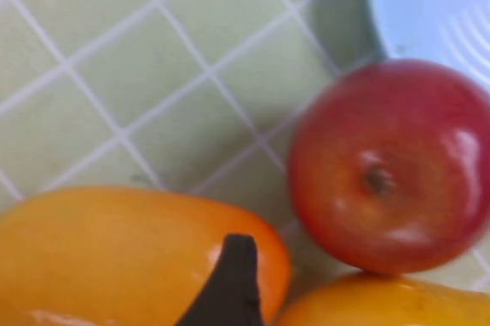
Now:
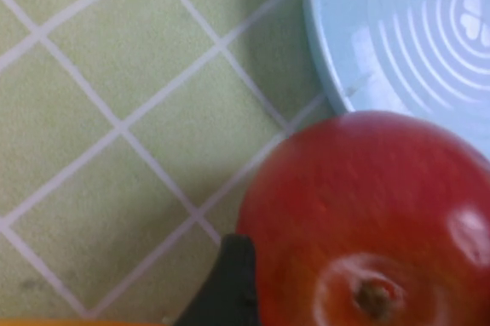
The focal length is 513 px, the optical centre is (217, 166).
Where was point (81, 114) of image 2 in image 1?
[181, 60]
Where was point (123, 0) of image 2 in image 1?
out of view
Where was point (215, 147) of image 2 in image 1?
[280, 90]
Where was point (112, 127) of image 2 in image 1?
[202, 71]
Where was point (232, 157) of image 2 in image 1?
[294, 99]
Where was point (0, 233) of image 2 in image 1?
[119, 141]
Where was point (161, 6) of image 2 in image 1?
out of view
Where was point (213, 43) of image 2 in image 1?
[287, 8]
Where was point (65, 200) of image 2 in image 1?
[165, 121]
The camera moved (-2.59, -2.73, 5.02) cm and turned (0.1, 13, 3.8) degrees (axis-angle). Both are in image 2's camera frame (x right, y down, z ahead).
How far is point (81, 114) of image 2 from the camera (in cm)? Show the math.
In image 1: (181, 60)
Lens distortion: small
Corrected for the turn = (181, 60) rotated by (-0.1, -13, -3.8) degrees = (53, 63)
Disparity in y = 63 - 114 = -51 px
Pixels from centre = 63 - 166 = -103 px
Depth = (focal length * move down - pixels from centre * move ahead) / disparity = (513 * (-2.73) - (-103) * 5.02) / (-51) = (-1400.49 - (-517.06)) / (-51) = -883.43 / (-51) = 17.3 cm
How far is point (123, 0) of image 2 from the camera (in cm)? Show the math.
In image 1: out of view, so can't triangulate
Estimated depth: about 18.2 cm
